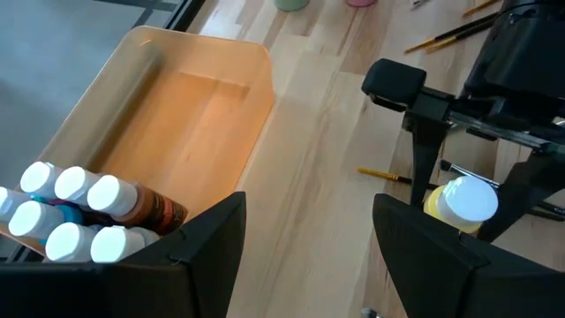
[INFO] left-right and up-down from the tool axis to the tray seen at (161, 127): Left 0.162 meters, down 0.025 meters.
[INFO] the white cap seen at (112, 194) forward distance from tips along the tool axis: 0.089 meters.
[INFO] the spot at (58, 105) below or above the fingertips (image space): Above.
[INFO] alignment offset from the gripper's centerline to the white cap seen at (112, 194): Left 0.136 meters, down 0.038 meters.
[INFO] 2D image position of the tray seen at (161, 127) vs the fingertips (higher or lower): Higher.
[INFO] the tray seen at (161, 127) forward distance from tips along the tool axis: 0.248 meters.
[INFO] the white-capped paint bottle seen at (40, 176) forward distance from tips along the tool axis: 0.112 meters.
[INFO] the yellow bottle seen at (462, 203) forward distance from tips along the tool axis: 0.047 meters.
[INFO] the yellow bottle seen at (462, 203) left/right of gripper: Right.
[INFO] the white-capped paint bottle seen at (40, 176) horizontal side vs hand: Left.
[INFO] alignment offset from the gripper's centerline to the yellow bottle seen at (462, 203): Right 0.090 meters, down 0.022 meters.
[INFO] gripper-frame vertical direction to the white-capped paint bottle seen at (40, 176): Down.
